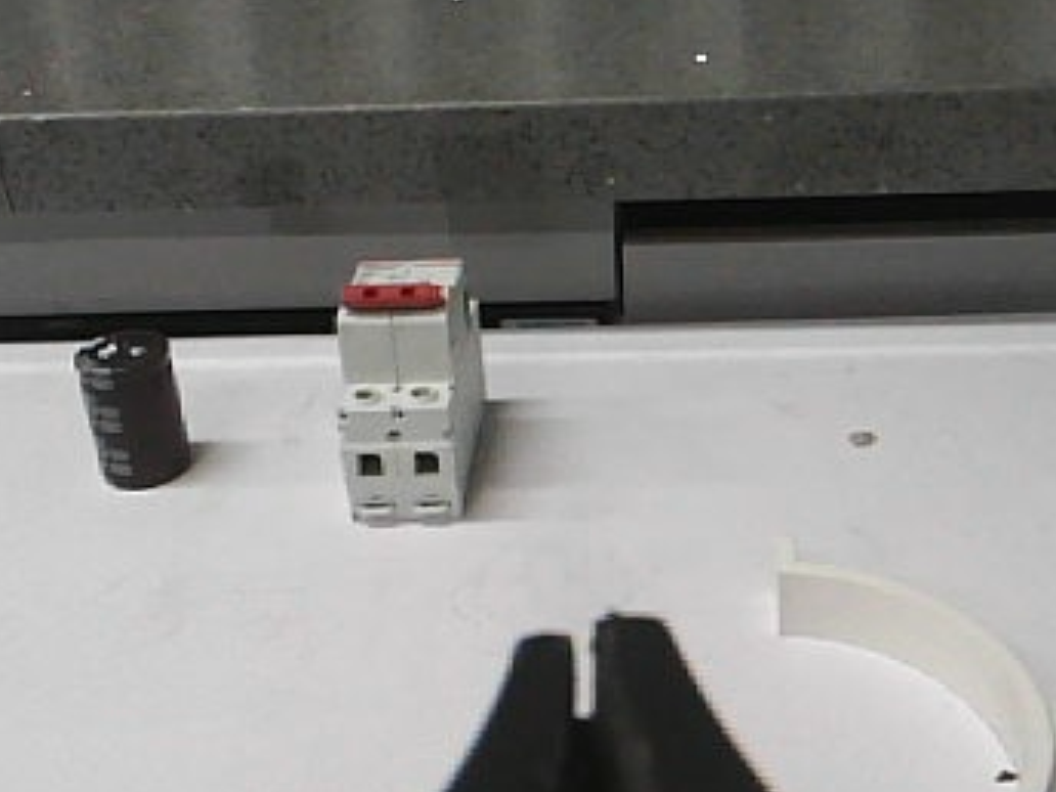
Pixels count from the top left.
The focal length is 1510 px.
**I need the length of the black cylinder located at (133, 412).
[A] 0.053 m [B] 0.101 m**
A

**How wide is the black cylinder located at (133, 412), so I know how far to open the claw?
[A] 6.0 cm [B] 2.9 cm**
B

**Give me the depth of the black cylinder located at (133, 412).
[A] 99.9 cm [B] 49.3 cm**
B

